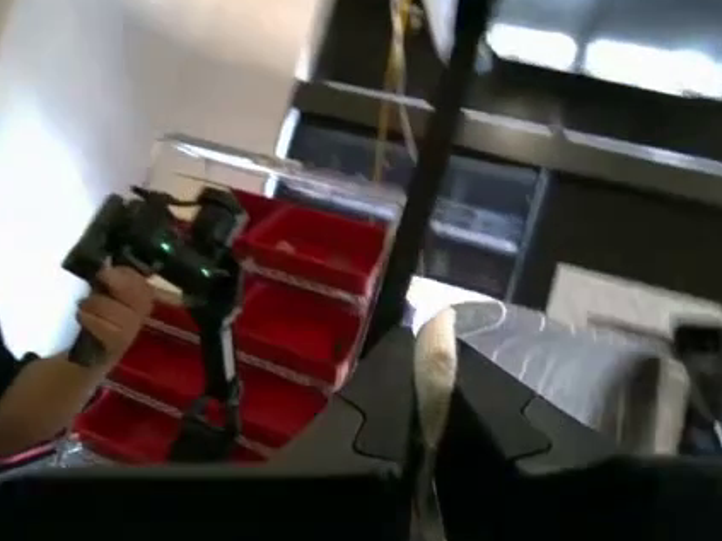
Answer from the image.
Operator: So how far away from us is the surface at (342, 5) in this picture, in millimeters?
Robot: I'd say 3399 mm.
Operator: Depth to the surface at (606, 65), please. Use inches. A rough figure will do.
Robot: Estimated at 119 in.
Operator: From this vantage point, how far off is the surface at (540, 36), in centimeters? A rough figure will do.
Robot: The camera is 301 cm from the surface at (540, 36).
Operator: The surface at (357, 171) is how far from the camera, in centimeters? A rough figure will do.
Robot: That's 336 cm.
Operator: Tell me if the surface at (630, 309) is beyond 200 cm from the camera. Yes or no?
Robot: yes
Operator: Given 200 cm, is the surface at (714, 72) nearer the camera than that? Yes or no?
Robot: no
